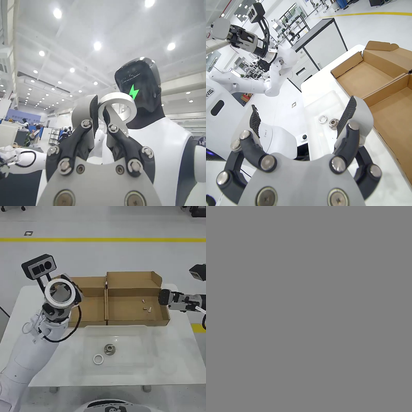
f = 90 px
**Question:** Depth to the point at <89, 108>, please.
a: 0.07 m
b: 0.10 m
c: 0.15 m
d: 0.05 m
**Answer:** b

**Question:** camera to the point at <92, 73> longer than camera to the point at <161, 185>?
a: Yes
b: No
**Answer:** a

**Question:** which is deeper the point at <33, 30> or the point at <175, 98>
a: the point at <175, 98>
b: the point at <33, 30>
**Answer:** a

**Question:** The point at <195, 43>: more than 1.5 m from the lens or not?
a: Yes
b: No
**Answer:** a

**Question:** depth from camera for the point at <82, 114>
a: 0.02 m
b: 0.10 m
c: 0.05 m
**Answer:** b

